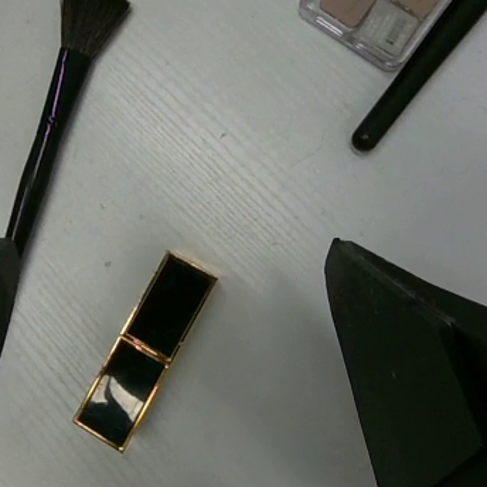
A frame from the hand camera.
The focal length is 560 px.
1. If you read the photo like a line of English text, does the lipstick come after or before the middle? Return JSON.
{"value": "before"}
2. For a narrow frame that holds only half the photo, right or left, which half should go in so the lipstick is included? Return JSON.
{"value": "left"}
